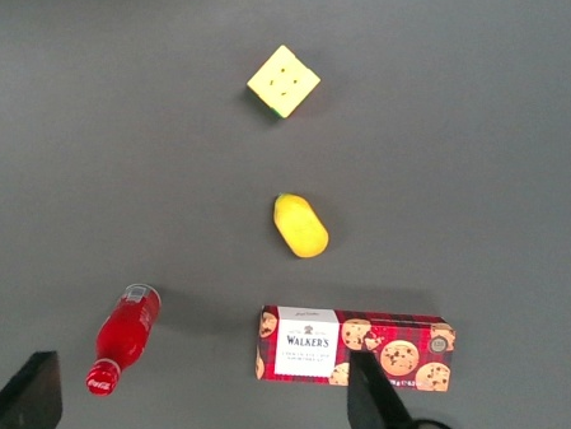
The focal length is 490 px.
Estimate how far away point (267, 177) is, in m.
0.606
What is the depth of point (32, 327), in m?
0.646
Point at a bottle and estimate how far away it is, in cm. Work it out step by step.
Position in the image: (123, 335)
Edges: (101, 329), (143, 350)
Span in the image = sqrt((143 - 101)**2 + (350 - 329)**2) = 47 px
Actual span ~ 5.0 cm
Distance = focal length * actual span / span in the image = 490 * 5.0 / 47 = 52.1 cm
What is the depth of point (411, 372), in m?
0.610
